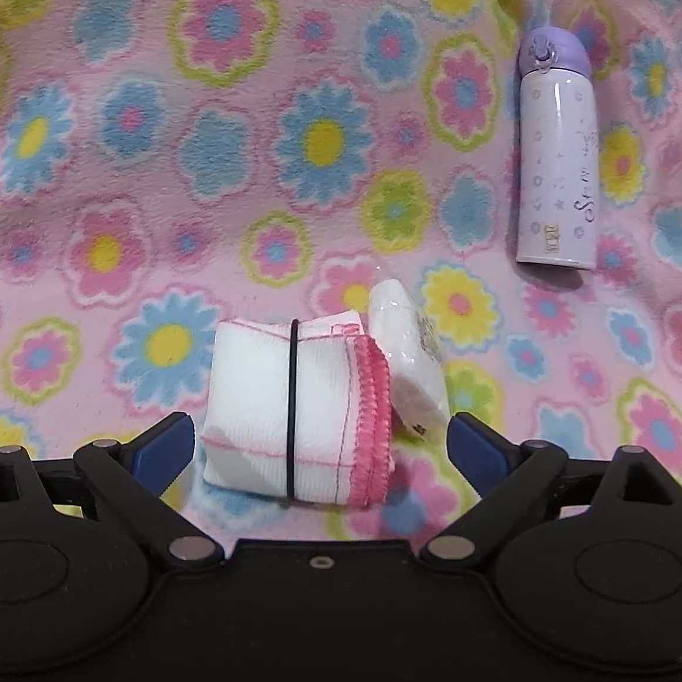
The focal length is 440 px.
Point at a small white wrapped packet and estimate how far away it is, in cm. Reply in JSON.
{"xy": [411, 365], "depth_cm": 17.3}
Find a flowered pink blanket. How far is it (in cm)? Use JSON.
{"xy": [84, 168], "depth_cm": 23.1}
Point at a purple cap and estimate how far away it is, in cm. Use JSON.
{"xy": [559, 52], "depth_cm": 25.2}
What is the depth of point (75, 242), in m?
0.24
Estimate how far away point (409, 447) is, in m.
0.20
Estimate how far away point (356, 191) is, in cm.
28.0
